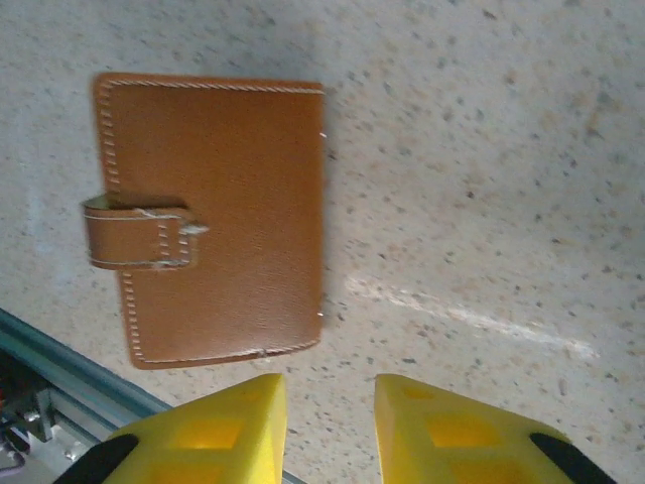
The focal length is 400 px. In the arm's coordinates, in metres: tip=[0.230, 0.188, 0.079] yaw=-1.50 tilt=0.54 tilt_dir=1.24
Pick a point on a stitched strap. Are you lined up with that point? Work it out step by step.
Stitched strap: at (128, 239)
Going straight down, the gripper lands at: (417, 293)
Error right in the picture ≈ -0.079 m
Error up in the picture ≈ 0.028 m
Picture right, in the arm's axes = (cos(yaw), sin(yaw)) = (cos(-1.50), sin(-1.50)) = (0.071, -0.997)
Picture up, in the arm's axes = (-sin(yaw), cos(yaw)) = (0.997, 0.071)
Move = error right × picture right + error up × picture up = -0.079 × (0.071, -0.997) + 0.028 × (0.997, 0.071) = (0.022, 0.081) m
New position = tip + move = (0.230, 0.188) + (0.022, 0.081) = (0.252, 0.269) m
Distance to move = √(0.022² + 0.081²) = 0.084 m
Lined up (within 0.02 m)? 0.084 ≥ 0.02, so no
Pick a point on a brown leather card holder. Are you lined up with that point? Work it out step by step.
Brown leather card holder: at (205, 222)
Going straight down, the gripper lands at: (417, 293)
Error right in the picture ≈ -0.061 m
Error up in the picture ≈ 0.031 m
Picture right, in the arm's axes = (cos(yaw), sin(yaw)) = (cos(-1.50), sin(-1.50)) = (0.071, -0.997)
Picture up, in the arm's axes = (-sin(yaw), cos(yaw)) = (0.997, 0.071)
Move = error right × picture right + error up × picture up = -0.061 × (0.071, -0.997) + 0.031 × (0.997, 0.071) = (0.027, 0.063) m
New position = tip + move = (0.230, 0.188) + (0.027, 0.063) = (0.257, 0.251) m
Distance to move = √(0.027² + 0.063²) = 0.069 m
Lined up (within 0.02 m)? 0.069 ≥ 0.02, so no
